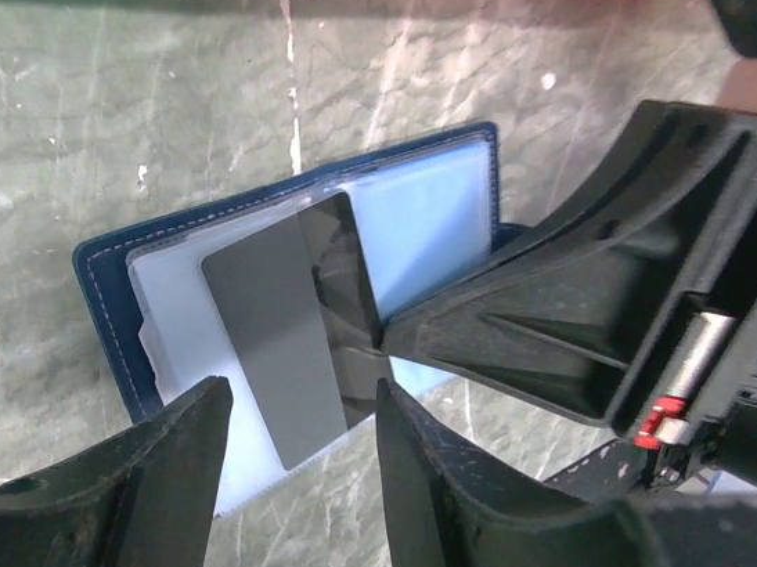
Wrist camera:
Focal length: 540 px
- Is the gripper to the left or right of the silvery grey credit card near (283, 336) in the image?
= right
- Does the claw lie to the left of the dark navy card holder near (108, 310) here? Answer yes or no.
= no
